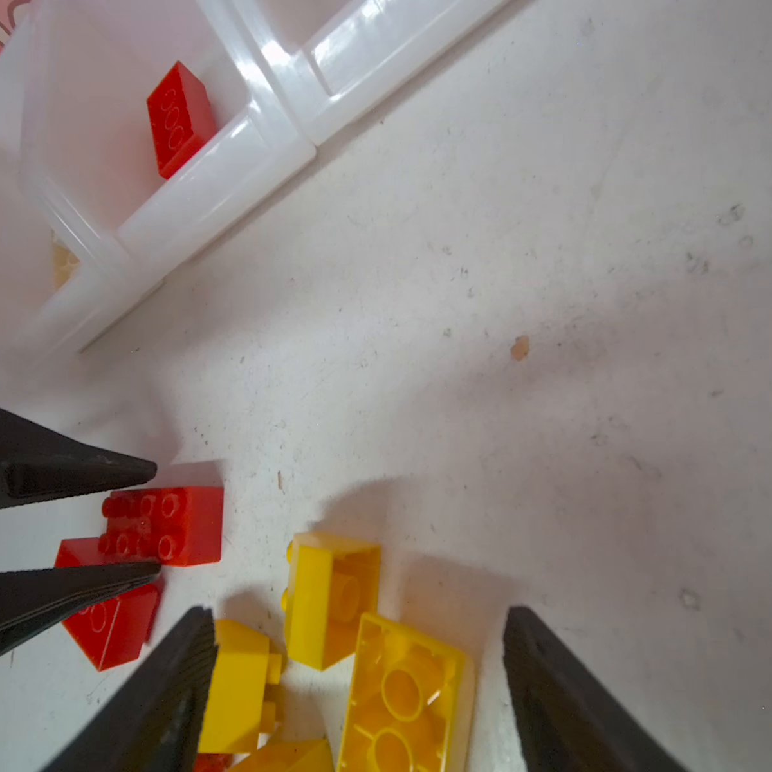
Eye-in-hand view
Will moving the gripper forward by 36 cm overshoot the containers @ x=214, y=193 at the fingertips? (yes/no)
Yes.
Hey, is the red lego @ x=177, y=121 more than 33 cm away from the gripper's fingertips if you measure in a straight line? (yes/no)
No.
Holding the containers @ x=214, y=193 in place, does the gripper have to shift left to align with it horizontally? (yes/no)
Yes.
